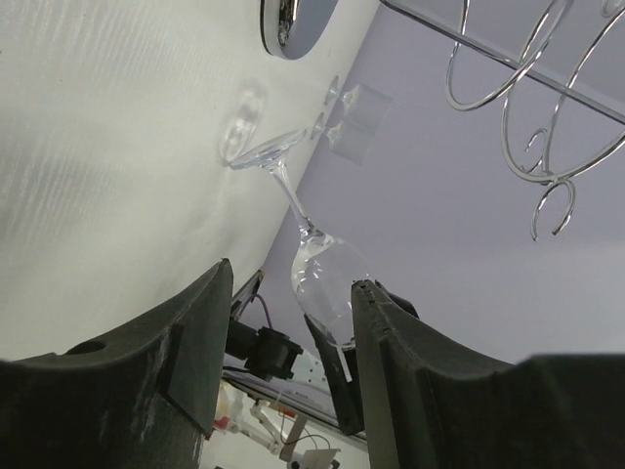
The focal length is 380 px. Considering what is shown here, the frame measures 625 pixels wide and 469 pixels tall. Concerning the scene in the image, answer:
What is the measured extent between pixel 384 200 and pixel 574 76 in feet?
1.529

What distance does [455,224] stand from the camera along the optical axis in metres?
0.955

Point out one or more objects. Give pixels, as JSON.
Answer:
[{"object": "wine glass", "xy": [314, 259]}]

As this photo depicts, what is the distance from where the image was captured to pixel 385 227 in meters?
0.972

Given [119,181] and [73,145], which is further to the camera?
[119,181]

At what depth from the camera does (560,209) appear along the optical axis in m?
0.921

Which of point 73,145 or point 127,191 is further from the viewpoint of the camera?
point 127,191

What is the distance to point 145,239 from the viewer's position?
0.759 feet

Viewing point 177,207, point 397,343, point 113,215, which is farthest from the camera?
point 177,207

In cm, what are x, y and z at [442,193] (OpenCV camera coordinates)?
(31.7, -11.2, 94.6)

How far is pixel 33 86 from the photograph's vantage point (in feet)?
0.359

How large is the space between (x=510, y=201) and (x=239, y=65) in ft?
2.833

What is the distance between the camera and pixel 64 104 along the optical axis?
0.123 metres

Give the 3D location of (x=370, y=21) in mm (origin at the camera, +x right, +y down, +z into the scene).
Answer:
(124, -483, 844)

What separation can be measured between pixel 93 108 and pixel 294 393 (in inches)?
38.67

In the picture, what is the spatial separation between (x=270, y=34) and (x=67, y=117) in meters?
0.171

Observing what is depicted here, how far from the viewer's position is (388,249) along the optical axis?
0.981 m

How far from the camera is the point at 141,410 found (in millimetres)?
64
